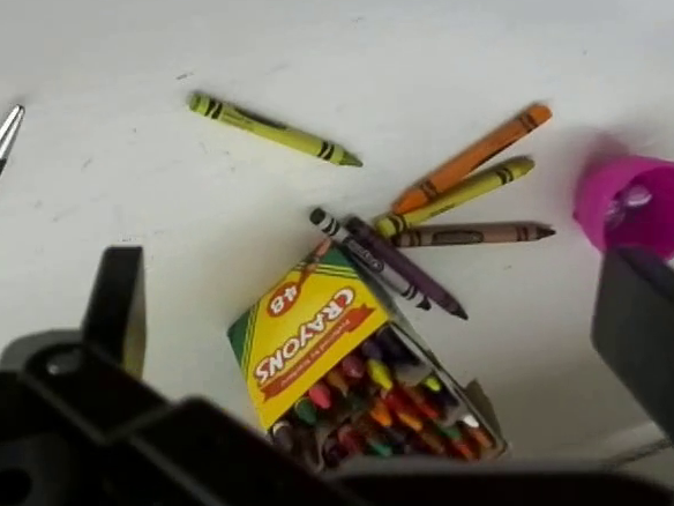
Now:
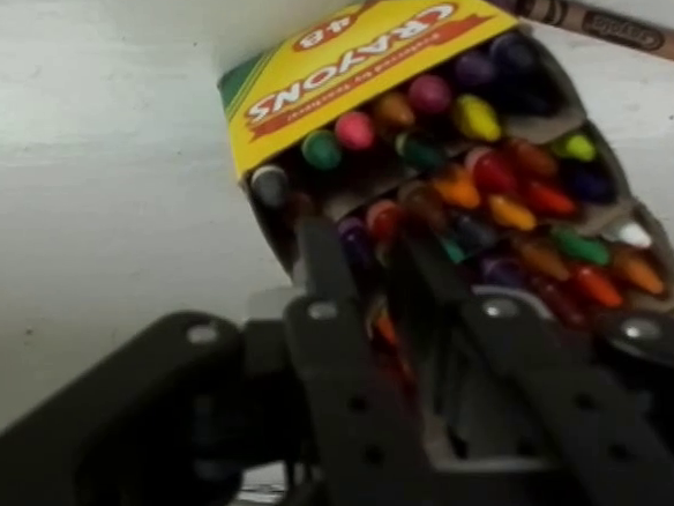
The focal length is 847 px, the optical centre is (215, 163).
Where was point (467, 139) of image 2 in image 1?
[378, 386]
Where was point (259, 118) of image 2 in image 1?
[263, 380]
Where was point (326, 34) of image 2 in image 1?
[284, 301]
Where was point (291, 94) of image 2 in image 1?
[277, 360]
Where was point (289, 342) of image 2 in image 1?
on the gripper
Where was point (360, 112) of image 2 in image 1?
[320, 384]
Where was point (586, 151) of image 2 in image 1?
[436, 386]
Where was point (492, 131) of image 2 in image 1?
[388, 384]
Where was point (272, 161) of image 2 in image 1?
[281, 419]
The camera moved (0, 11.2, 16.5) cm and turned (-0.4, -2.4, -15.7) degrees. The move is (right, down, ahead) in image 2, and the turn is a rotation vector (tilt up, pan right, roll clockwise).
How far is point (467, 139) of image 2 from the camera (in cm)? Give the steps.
Same point in image 1: (378, 386)
Lens distortion: small
Without the rotation = (378, 386) rotated by (0.4, 2.4, 15.7) degrees = (348, 422)
Shift in y = 422 - 139 = 283 px
Pixels from centre = 422 - 163 = 259 px
Depth = (focal length × move down - pixels from centre × move ahead) / shift = (847 × 11.2 - 259 × 16.5) / 283 = (9486.4 - 4273.5) / 283 = 5212.9 / 283 = 18.4 cm
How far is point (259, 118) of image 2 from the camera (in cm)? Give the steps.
Same point in image 1: (263, 380)
Lens distortion: small
Without the rotation = (263, 380) rotated by (0.4, 2.4, 15.7) degrees = (238, 384)
Shift in y = 384 - 118 = 266 px
Pixels from centre = 384 - 163 = 221 px
Depth = (focal length × move down - pixels from centre × move ahead) / shift = (847 × 11.2 - 221 × 16.5) / 266 = (9486.4 - 3646.5) / 266 = 5839.9 / 266 = 22.0 cm
